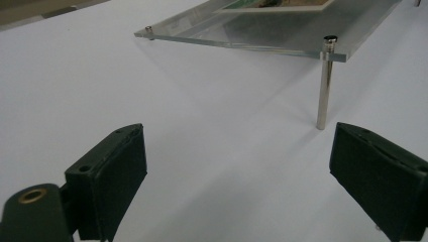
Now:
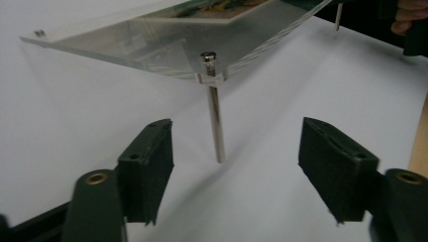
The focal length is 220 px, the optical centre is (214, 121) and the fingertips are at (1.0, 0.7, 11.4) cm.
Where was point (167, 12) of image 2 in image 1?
[250, 2]
